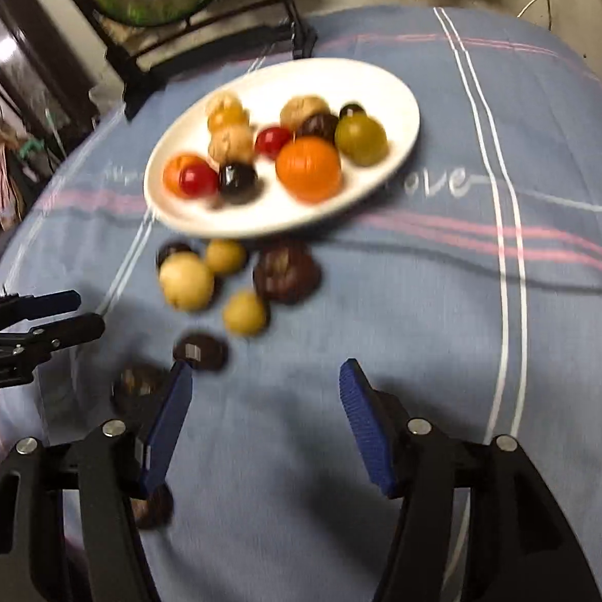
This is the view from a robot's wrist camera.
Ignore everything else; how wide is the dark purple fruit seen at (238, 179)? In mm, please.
About 30mm.
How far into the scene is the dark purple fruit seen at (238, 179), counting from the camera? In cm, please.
Maybe 23.2cm.
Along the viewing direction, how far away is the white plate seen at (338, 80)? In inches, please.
The white plate seen at (338, 80) sits about 10.9in away.
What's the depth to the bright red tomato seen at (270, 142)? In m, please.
It's 0.242m away.
